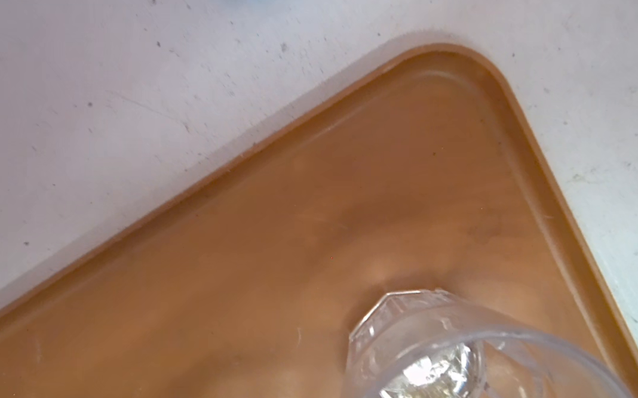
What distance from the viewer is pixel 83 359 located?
0.620 ft

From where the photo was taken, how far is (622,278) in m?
0.187

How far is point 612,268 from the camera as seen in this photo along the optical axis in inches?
7.36

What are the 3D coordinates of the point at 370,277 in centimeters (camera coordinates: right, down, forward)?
(2.4, 3.5, 18.6)

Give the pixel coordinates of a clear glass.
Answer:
[515, 385]

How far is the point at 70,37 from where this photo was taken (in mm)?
193

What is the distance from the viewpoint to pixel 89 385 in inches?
7.44

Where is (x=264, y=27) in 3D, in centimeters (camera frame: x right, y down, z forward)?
(-2.5, -7.2, 19.1)

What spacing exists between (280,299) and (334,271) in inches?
1.13

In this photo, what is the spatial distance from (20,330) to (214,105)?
0.139 meters

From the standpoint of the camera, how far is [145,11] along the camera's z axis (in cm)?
19.3

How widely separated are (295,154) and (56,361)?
15.0 centimetres

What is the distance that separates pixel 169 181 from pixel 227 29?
0.231 ft

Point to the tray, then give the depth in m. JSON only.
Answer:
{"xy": [175, 293], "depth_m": 0.188}

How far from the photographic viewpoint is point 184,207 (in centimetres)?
18.7

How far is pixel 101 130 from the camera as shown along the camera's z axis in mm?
193
